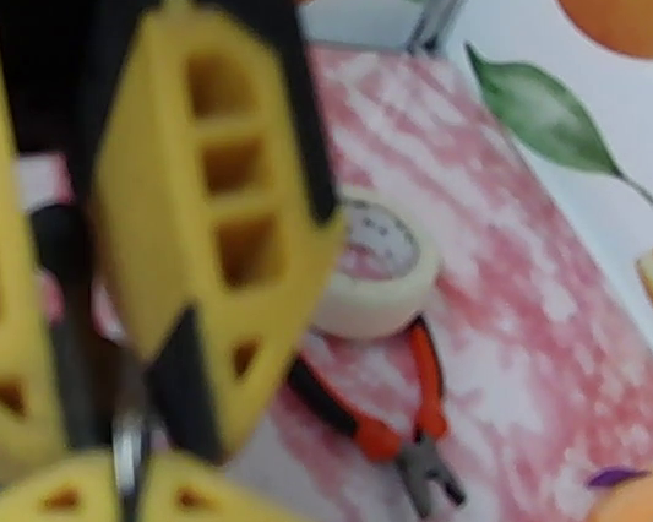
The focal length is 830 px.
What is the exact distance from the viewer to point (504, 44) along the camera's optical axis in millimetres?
851

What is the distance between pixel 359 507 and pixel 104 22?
0.38 m

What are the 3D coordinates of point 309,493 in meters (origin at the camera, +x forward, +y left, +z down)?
(0.448, 0.004, 0.131)

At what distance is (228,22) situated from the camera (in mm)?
115

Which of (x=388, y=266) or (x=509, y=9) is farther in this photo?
(x=509, y=9)

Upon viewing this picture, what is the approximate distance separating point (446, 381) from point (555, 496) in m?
0.12

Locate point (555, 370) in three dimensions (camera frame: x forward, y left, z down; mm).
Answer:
(600, -177, 88)

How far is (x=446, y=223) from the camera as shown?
0.67 m

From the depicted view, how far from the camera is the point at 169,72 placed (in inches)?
4.29

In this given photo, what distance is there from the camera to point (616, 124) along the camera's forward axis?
28.82 inches

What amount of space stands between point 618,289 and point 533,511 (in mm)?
291

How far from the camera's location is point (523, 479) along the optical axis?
515 mm

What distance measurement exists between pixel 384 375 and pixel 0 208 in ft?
1.48

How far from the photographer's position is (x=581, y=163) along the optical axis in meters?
0.77

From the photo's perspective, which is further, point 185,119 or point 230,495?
point 185,119

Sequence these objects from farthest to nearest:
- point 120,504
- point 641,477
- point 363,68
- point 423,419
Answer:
1. point 363,68
2. point 423,419
3. point 641,477
4. point 120,504

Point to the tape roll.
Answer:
(384, 265)

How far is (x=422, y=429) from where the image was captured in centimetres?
49.4
